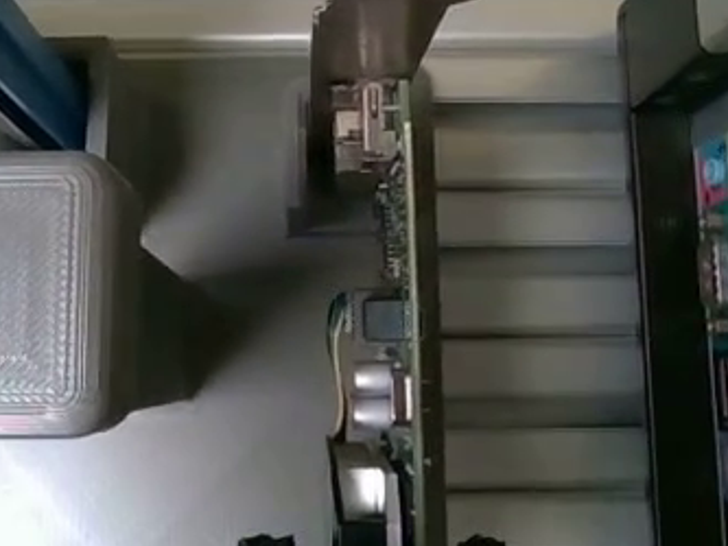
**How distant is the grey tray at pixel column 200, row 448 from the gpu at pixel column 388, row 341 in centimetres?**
around 8.8 cm

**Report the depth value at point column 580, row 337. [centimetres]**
around 23.3 cm

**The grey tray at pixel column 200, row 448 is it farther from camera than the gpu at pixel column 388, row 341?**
yes

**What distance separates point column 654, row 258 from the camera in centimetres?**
around 21.9 cm

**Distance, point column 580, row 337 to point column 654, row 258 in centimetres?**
around 2.9 cm

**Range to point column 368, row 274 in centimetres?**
around 22.6 cm

